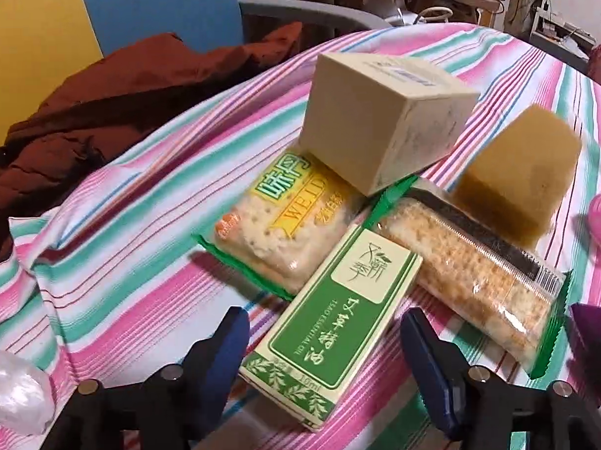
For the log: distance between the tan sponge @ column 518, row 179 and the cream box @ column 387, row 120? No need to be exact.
3 in
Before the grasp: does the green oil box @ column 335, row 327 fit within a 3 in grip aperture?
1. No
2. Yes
2
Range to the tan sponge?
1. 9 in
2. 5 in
2
